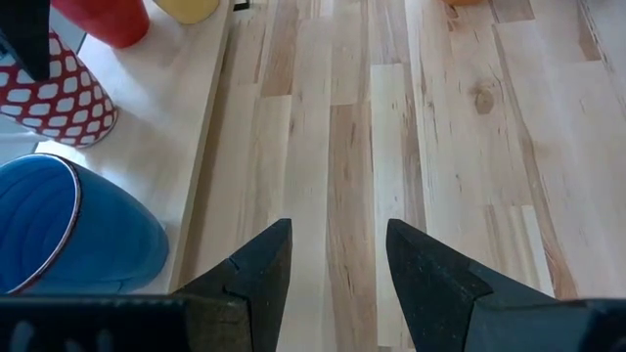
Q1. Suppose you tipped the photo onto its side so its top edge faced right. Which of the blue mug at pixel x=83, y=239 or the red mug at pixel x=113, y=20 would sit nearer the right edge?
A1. the red mug

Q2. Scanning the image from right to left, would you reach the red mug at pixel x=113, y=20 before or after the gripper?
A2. after

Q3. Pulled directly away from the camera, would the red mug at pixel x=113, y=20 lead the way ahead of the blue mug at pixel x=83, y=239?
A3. yes

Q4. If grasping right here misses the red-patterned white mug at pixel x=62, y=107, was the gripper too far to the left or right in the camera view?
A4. right

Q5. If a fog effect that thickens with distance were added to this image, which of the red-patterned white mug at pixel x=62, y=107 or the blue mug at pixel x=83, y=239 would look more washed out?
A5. the red-patterned white mug

